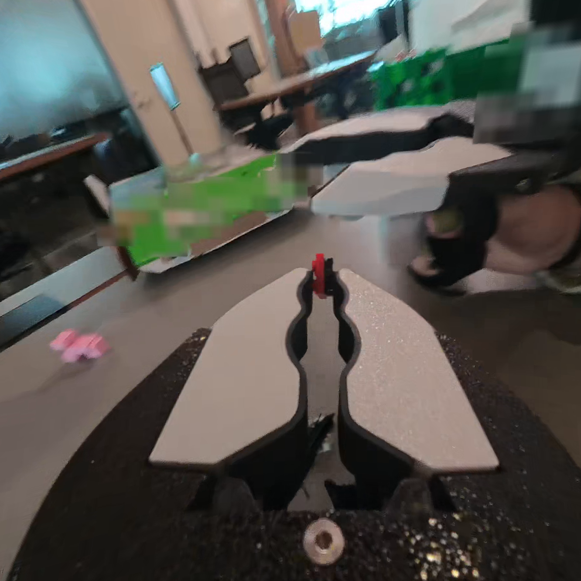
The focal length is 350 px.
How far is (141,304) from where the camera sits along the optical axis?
0.40 meters

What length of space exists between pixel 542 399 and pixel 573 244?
4.07 inches

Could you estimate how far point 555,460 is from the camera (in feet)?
0.20

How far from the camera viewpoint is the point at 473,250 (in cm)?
18.7

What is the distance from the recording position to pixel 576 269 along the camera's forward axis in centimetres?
21.5

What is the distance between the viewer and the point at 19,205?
1451 millimetres

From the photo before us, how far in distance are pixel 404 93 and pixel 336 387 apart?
0.27 meters

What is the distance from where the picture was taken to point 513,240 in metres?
0.20

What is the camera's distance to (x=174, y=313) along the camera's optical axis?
14.23 inches

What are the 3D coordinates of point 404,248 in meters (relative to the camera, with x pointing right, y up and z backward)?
(0.058, 0.021, -0.171)

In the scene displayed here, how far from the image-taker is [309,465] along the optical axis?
18.0cm

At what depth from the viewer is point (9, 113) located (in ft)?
10.44

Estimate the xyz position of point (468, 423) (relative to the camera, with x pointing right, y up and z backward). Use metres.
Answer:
(0.036, -0.027, -0.067)

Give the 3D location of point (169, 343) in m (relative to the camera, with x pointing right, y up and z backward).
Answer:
(-0.104, -0.047, -0.319)
